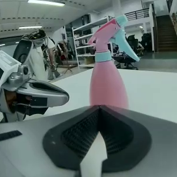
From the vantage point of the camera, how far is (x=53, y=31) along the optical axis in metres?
4.196

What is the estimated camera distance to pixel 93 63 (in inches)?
151.34

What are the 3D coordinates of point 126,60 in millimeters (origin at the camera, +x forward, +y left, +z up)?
(2177, -1040, 732)

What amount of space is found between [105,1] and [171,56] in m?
3.184

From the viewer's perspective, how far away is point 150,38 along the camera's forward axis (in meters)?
3.182

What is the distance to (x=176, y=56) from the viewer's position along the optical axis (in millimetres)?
2006

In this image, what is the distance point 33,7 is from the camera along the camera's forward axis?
6.932 ft

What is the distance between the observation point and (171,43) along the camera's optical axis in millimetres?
2875

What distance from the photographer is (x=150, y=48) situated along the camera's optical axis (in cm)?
341.8

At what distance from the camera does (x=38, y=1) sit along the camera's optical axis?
1.552m

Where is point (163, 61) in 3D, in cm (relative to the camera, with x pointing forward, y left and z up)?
(208.7, -231.6, 69.6)

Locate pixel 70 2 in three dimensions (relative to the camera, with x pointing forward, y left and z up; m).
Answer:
(2.275, 0.795, 3.116)

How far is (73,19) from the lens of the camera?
3441mm
